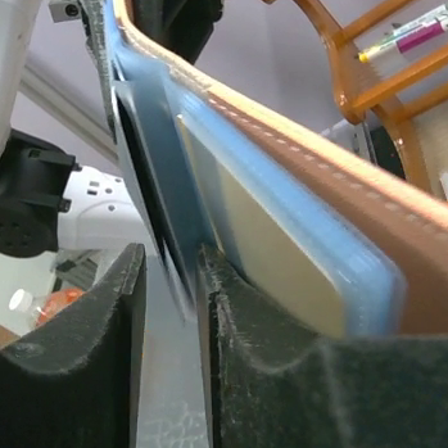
Any card holder in view? Answer: Yes
Point to a dark credit card. Answer: [149, 170]
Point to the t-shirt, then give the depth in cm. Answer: Not in frame
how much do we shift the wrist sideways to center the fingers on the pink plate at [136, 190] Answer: Not found
